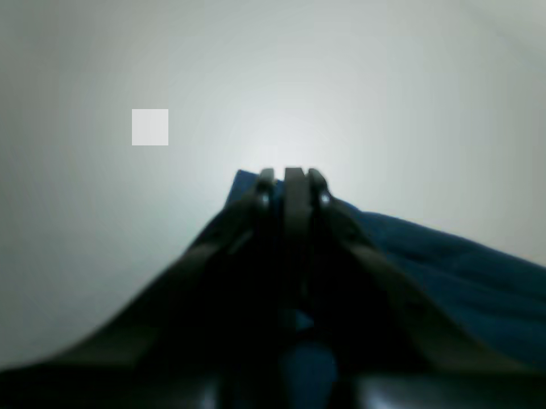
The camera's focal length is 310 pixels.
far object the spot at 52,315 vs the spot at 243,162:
the spot at 243,162
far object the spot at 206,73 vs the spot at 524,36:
the spot at 524,36
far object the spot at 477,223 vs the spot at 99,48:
the spot at 99,48
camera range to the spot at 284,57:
25.3 centimetres
